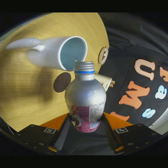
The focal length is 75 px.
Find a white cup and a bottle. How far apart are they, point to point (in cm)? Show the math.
White cup: at (54, 53), depth ≈ 8.8 cm
Bottle: at (85, 98), depth ≈ 10.0 cm
Difference in the image plane ≈ 8.2 cm
Depth difference = 10.0 − 8.8 = 1.2 cm
Straight-line distance = √(difference in the image plane² + depth difference²) = √(8.2² + 1.2²) = 8.3 cm
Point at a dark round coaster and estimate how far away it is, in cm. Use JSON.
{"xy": [61, 82], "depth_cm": 27.5}
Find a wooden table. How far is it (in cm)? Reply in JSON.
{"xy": [21, 93], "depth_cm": 13.2}
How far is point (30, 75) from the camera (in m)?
0.146
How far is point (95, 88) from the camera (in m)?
0.105
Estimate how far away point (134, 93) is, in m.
0.683
